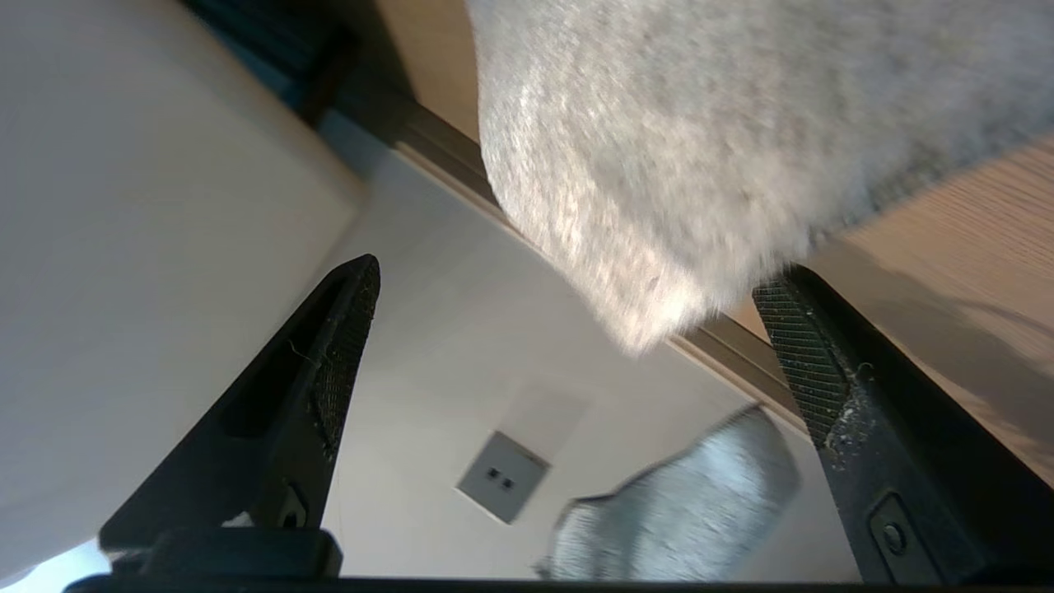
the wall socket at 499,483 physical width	8.5cm
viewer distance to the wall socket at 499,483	69.6cm
